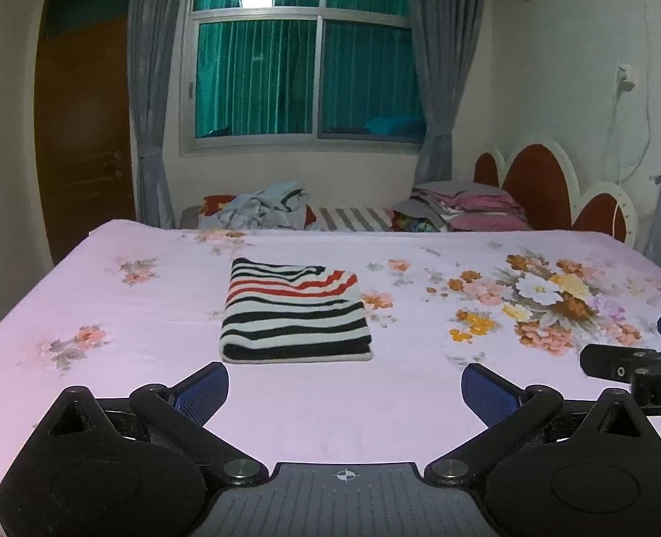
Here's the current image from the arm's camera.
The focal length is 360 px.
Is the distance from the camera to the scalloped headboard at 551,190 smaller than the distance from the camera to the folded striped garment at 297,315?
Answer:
No
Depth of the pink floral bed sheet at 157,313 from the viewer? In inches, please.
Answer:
About 22.4 inches
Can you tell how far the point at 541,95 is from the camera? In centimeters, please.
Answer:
About 161.7 centimeters
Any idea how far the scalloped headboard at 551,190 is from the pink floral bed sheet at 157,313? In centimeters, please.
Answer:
About 182.7 centimeters
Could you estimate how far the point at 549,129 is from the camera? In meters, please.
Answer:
About 1.595 meters
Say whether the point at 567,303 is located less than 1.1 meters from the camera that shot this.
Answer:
Yes
